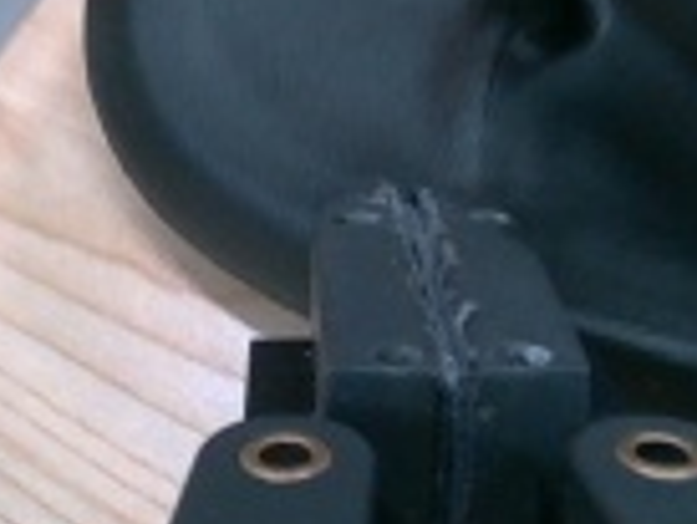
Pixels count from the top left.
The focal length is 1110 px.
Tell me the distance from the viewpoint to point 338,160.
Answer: approximately 4.9 in
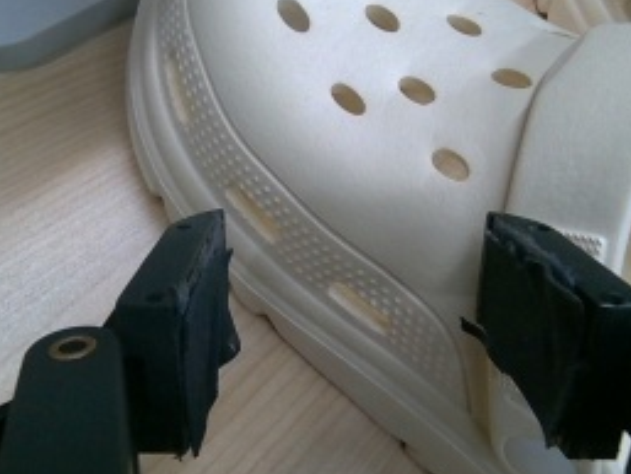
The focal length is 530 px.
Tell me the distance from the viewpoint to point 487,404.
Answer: approximately 4.8 in
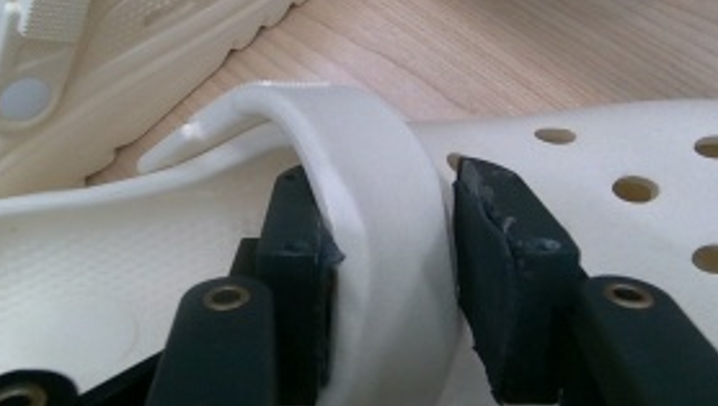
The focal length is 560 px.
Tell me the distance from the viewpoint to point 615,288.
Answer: approximately 2.9 in
